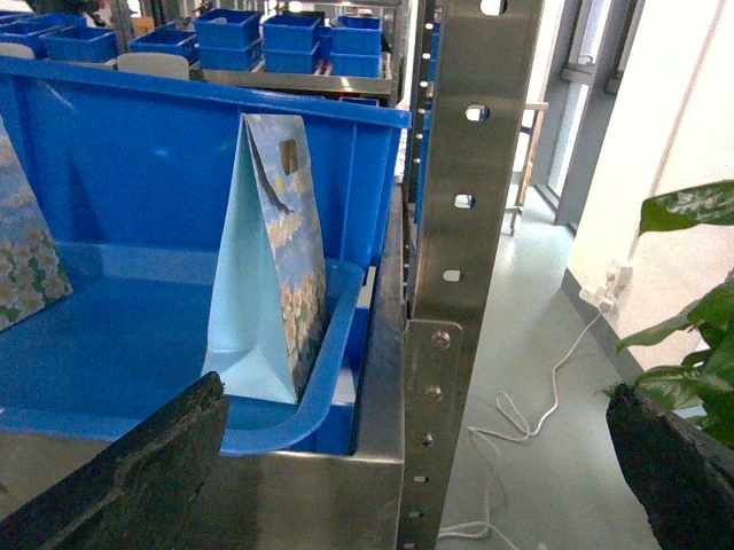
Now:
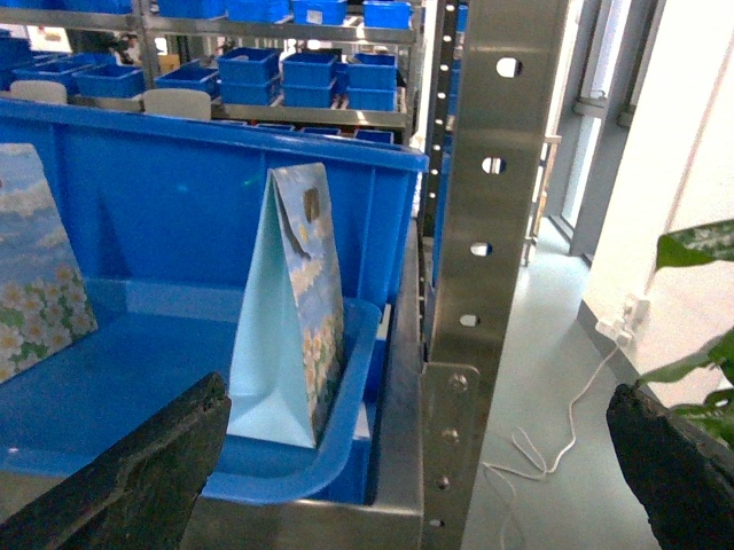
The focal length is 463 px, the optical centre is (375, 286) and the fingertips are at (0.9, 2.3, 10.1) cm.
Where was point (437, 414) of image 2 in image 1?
[420, 371]
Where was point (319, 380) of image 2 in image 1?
[300, 337]
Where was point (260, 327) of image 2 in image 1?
[238, 282]
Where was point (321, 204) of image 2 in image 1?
[299, 157]
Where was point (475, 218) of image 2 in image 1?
[457, 168]
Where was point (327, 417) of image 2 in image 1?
[309, 374]
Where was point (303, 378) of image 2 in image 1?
[283, 333]
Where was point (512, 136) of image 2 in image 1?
[496, 82]
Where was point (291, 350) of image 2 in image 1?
[270, 305]
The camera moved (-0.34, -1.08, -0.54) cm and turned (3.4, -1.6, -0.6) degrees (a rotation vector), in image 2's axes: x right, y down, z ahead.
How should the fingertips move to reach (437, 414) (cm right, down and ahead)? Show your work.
Match in image 1: (420, 371)
Lens distortion: small
With the camera's turn undone = (420, 371) rotated by (-3.4, 1.6, 0.6) degrees = (433, 401)
Disparity in y = 401 - 414 = -13 px
Pixels from centre = 401 - 286 = 115 px
Depth = (focal length * move down - pixels from centre * move ahead) / disparity = (463 * (-1.08) - 115 * (-0.54)) / (-13) = (-500.04 - (-62.1)) / (-13) = -437.94 / (-13) = 33.7 cm
Right of the camera = (x - centre x) * depth / focal length = (437 - 375) * 33.7 / 463 = 4.5 cm
Down from the camera = (y - centre y) * depth / focal length = (414 - 286) * 33.7 / 463 = 9.3 cm
Offset = (right, down, depth) - fingertips = (4.5, 9.3, 33.7) - (0.9, 2.3, 10.1) = (3.6, 7.0, 23.6) cm
Between the fingers? no
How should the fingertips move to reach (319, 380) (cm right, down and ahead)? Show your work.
Match in image 1: (300, 337)
Lens distortion: small
With the camera's turn undone = (300, 337) rotated by (-3.4, 1.6, 0.6) degrees = (312, 364)
Disparity in y = 364 - 380 = -16 px
Pixels from centre = 364 - 286 = 78 px
Depth = (focal length * move down - pixels from centre * move ahead) / disparity = (463 * (-1.08) - 78 * (-0.54)) / (-16) = (-500.04 - (-42.12)) / (-16) = -457.92 / (-16) = 28.6 cm
Right of the camera = (x - centre x) * depth / focal length = (319 - 375) * 28.6 / 463 = -3.5 cm
Down from the camera = (y - centre y) * depth / focal length = (380 - 286) * 28.6 / 463 = 5.8 cm
Offset = (right, down, depth) - fingertips = (-3.5, 5.8, 28.6) - (0.9, 2.3, 10.1) = (-4.4, 3.5, 18.5) cm
Between the fingers? no
